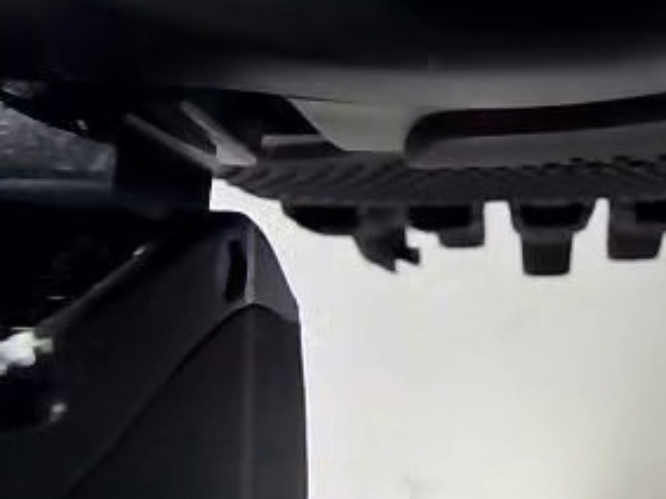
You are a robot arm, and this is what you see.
Find the depth of the point at x=83, y=474. Report lengths in m. No need to be exact. Number only.
0.06
Camera distance of the point at x=297, y=438? Report lengths in m. No need to be exact. Number only.
0.09
Find the distance between the point at x=363, y=205 and the camera. Report lengths in m. No need to be exact. Number only.
0.09
please estimate depth for the point at x=641, y=170
Report lengths in m. No need to be exact. Number only.
0.07
How far off is the point at x=111, y=156 from whoever took this picture? Report lengths in m. No need to be exact. Number only.
0.07
